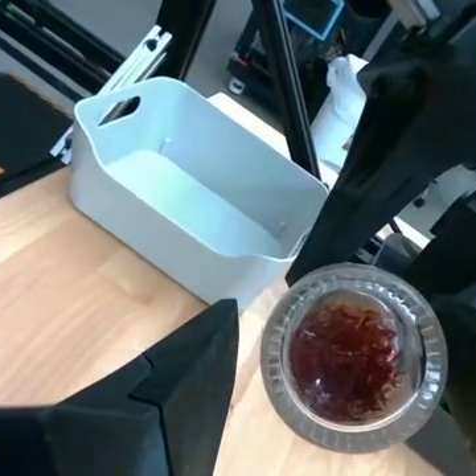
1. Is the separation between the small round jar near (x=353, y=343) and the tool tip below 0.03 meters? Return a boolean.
true
